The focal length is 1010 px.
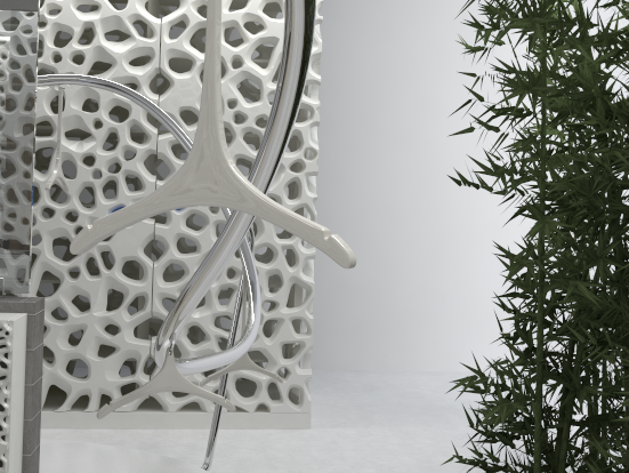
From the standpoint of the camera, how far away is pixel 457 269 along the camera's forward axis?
8.75 metres

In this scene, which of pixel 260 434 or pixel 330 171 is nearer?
pixel 260 434

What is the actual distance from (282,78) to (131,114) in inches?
170

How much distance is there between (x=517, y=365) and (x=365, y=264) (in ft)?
16.0

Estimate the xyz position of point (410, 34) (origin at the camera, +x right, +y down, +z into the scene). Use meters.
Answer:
(0.83, -1.74, 8.65)

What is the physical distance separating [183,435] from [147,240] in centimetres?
120

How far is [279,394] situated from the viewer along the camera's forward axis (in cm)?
699

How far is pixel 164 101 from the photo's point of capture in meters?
6.27

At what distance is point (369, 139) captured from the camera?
866 cm

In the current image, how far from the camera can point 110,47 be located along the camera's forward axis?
246 inches

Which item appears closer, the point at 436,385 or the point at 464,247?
the point at 436,385

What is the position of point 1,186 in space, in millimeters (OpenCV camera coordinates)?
(-1217, -195, 4010)

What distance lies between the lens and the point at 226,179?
4.34 feet

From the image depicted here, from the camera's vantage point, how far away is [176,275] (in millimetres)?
7107

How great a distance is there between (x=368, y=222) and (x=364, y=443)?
2975mm

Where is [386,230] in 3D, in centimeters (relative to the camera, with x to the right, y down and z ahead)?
(62, -5, 870)

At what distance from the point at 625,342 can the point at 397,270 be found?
493 cm

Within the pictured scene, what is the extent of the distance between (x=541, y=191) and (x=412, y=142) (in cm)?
521

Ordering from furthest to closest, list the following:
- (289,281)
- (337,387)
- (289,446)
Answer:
(337,387), (289,281), (289,446)

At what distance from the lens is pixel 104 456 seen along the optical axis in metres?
5.02

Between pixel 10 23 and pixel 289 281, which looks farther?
pixel 289 281

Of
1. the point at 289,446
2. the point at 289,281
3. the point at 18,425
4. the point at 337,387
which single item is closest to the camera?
the point at 18,425

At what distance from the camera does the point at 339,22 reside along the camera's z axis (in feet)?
28.2
